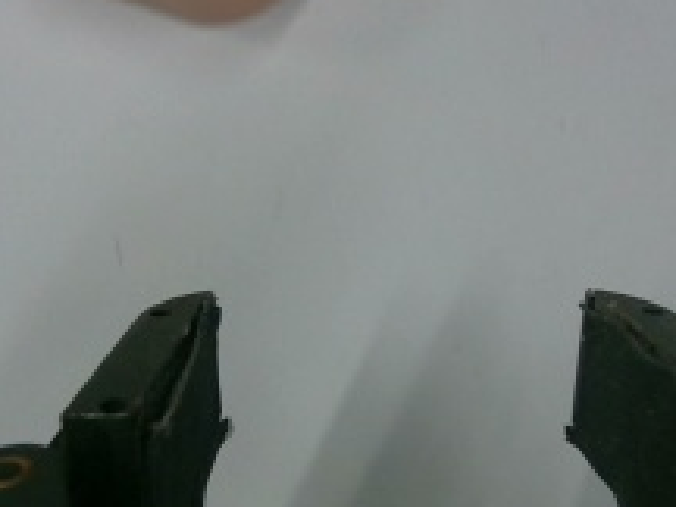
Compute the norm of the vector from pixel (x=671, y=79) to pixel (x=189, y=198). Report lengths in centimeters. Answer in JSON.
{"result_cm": 11.8}

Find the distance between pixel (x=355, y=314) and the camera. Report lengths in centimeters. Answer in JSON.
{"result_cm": 14.9}

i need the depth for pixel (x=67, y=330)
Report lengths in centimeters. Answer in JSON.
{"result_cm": 15.7}

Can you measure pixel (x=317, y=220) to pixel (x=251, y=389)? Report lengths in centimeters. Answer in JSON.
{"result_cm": 4.2}

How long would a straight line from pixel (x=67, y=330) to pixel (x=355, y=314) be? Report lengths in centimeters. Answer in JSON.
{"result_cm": 6.7}

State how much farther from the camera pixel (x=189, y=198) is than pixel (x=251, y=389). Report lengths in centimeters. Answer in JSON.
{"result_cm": 2.2}

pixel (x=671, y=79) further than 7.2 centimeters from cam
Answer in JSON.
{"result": true}

